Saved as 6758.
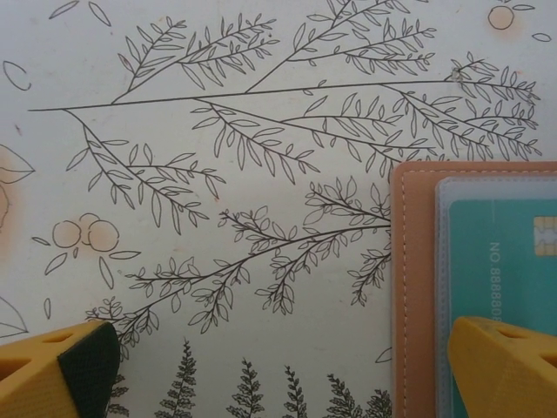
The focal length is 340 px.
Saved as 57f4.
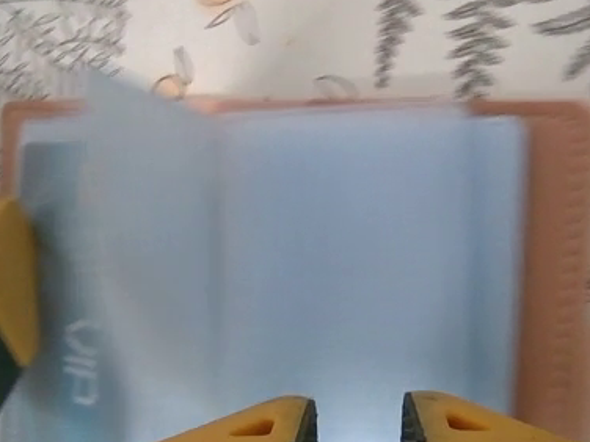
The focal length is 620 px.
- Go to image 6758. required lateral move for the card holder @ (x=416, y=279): Right.
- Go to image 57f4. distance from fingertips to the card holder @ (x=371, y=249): 40 mm.
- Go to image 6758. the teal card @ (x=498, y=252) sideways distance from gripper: Right 62 mm.
